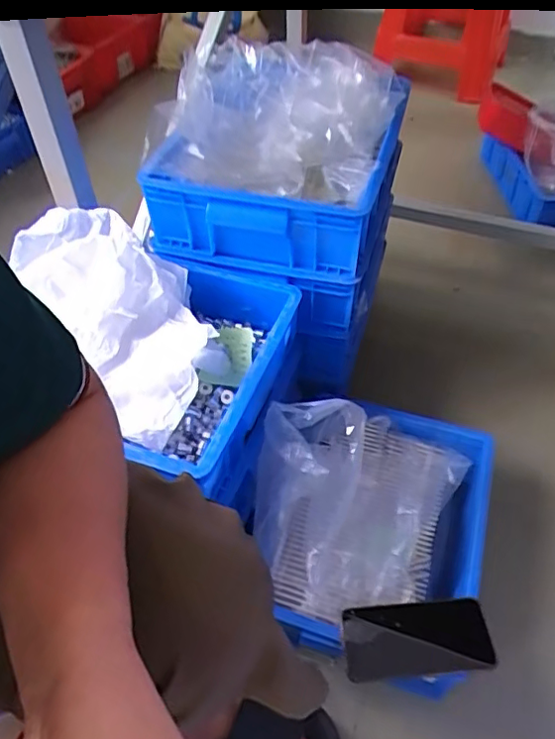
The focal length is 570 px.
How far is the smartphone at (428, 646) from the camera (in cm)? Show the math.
Opposite edges: (344, 647), (489, 632)
Real span parallel to the image plane ~ 16.2 cm
Apparent span = sqrt((489 - 344)**2 + (647 - 632)**2) = 146 px
Distance = focal length * real span / apparent span = 570 * 16.2 / 146 = 63.2 cm
